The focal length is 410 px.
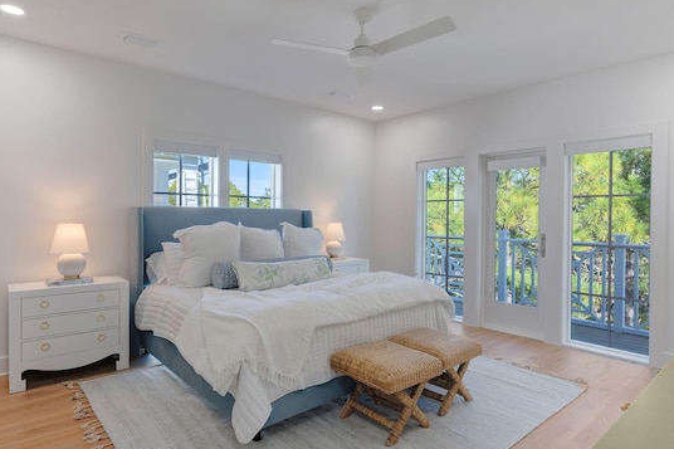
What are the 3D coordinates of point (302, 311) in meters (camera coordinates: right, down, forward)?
(-0.21, 0.52, 2.42)

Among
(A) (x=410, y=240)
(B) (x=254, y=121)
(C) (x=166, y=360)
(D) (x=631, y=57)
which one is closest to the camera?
(C) (x=166, y=360)

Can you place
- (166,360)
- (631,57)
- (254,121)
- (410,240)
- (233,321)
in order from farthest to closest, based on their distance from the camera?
(410,240) > (254,121) > (631,57) > (166,360) > (233,321)

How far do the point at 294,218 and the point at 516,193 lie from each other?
8.25 ft

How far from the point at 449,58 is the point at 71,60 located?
3256 millimetres

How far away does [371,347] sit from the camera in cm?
252

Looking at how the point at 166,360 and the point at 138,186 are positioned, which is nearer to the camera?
the point at 166,360

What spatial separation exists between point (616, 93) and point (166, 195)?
4321mm

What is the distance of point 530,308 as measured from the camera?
4525 millimetres

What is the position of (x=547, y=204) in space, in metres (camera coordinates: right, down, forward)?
(2.14, -0.21, 4.28)

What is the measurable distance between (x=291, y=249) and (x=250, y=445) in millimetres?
2164

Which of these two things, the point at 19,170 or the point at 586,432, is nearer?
the point at 586,432

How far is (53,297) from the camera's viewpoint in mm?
2937

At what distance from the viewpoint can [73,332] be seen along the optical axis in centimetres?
302

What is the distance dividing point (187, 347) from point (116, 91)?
255 cm

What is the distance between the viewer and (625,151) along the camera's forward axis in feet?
12.8

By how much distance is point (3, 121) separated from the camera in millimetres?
3064

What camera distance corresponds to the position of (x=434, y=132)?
5.26 metres

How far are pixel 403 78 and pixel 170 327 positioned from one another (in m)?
3.11

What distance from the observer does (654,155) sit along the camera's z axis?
365 centimetres

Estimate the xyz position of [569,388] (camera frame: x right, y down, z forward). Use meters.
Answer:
(1.72, 1.22, 3.14)

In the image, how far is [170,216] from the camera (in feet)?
12.5

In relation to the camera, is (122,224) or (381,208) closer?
(122,224)
